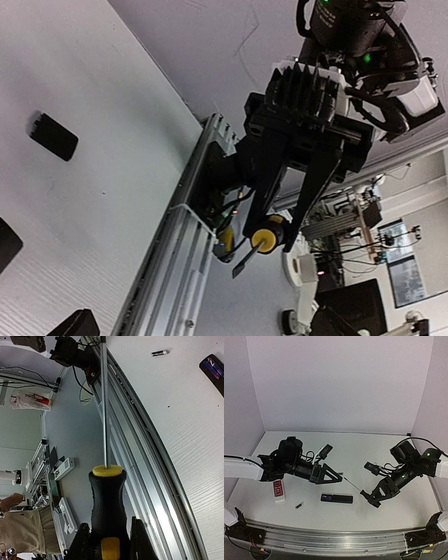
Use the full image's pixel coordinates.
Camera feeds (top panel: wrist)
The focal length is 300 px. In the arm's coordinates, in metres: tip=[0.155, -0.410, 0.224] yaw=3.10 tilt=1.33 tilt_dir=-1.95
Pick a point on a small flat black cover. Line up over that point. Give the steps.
Small flat black cover: pixel (53, 137)
Going straight down, the gripper lands at: (3, 334)
Offset right in the picture ≈ -0.024 m, ignoring height (the point only appears right of the landing spot because of the viewpoint)
Offset up in the picture ≈ 0.219 m
Picture right, in the arm's axes = (cos(yaw), sin(yaw)) = (cos(3.10), sin(3.10)) = (-0.999, 0.042)
Picture up, in the arm's axes = (-sin(yaw), cos(yaw)) = (-0.042, -0.999)
Move = offset right × picture right + offset up × picture up = -0.024 × (-0.999, 0.042) + 0.219 × (-0.042, -0.999) = (0.015, -0.220) m
New position = tip + move = (0.155, -0.410) + (0.015, -0.220) = (0.170, -0.630) m
Distance to move = √(0.015² + (-0.220)²) = 0.221 m
Lined up before the move (within 0.02 m)? 0.221 ≥ 0.02, so no
